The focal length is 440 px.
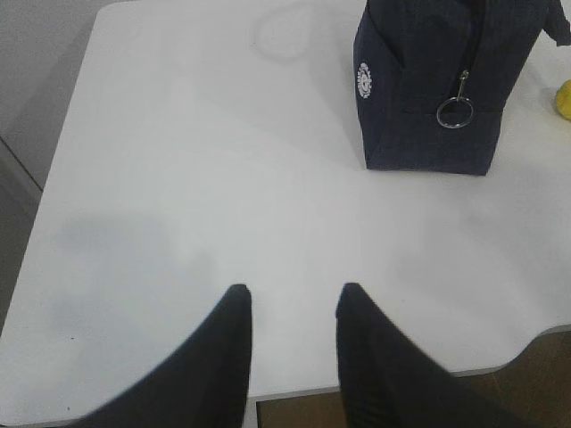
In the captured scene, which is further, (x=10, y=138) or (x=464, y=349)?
(x=10, y=138)

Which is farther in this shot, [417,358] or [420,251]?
[420,251]

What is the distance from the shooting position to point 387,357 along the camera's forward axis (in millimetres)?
81

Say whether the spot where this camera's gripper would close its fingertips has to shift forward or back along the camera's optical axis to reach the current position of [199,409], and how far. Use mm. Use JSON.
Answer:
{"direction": "back", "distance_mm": 55}

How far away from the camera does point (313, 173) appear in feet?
1.479

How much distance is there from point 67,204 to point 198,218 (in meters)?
0.137

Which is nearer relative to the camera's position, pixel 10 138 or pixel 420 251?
pixel 420 251

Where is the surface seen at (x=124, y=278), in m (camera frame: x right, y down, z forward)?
(-0.145, 0.071, 0.396)

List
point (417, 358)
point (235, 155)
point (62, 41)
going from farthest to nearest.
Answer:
point (62, 41), point (235, 155), point (417, 358)

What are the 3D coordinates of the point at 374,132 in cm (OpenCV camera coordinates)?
(8.6, -6.5, 42.8)

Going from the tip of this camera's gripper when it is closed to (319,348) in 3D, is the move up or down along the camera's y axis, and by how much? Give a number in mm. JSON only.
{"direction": "down", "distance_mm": 84}

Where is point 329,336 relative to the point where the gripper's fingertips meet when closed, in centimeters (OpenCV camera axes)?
(3.3, 7.6, 23.7)

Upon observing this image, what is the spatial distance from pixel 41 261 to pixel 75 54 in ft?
1.280

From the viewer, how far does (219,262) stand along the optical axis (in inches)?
15.74

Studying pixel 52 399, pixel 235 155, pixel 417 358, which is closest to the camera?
pixel 417 358

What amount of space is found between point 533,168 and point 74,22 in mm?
624

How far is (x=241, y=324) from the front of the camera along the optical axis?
0.318ft

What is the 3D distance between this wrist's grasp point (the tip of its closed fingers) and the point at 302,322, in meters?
0.254

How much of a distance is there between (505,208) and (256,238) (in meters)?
0.235

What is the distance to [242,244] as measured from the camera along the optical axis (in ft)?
1.341

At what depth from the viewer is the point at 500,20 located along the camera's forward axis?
33.3 cm

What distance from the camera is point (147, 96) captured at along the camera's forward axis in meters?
0.529

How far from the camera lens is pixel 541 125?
1.543 ft

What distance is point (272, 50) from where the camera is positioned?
56.4cm

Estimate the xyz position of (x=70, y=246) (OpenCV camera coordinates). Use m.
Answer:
(-0.203, 0.045, 0.419)

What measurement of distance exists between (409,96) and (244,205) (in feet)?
0.603

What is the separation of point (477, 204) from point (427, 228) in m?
0.057
